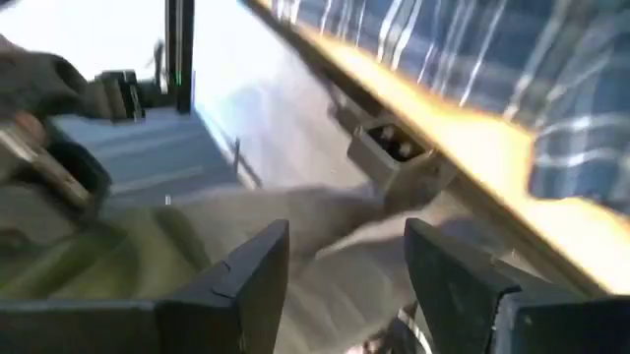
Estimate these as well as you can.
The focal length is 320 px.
What distance separates the spot at pixel 543,120 from the camera? Measure in cm.

around 16.3 centimetres

So how far is the spot at pixel 543,120 from the spot at pixel 450,291? Measure in cm.

around 13.4 centimetres

Check whether the distance from the camera to the spot at pixel 494,167 exceeds 38 centimetres. Yes or no?

no

How far is the spot at pixel 450,291 from me, looking through this camera? Measure in cm.

around 7.5 centimetres

What's the z-distance of the spot at pixel 595,278 from the camera? Measure in cm.

around 17.9 centimetres

Find the real distance, not the image one, between the spot at pixel 503,122 and the spot at pixel 494,167. Measure in cm.

around 3.0 centimetres

How far is the spot at pixel 273,239 from me, looking through this camera? Measure in cm.

around 8.6 centimetres

